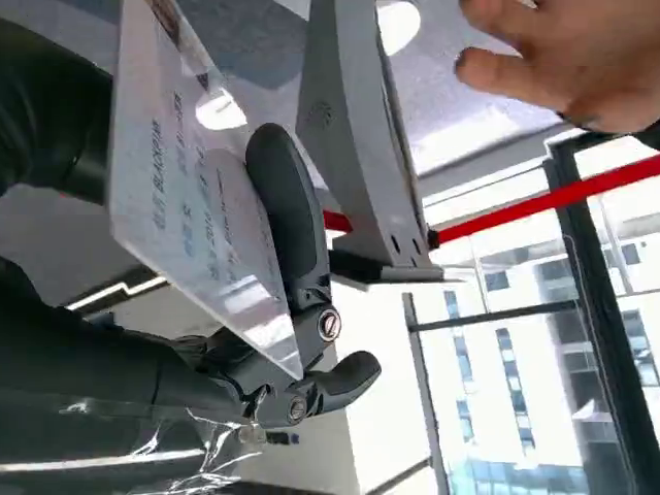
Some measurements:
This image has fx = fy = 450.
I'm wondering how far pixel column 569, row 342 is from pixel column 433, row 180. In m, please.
1.7m.
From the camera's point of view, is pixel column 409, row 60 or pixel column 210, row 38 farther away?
Pixel column 409, row 60.
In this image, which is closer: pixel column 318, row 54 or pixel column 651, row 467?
Pixel column 318, row 54.
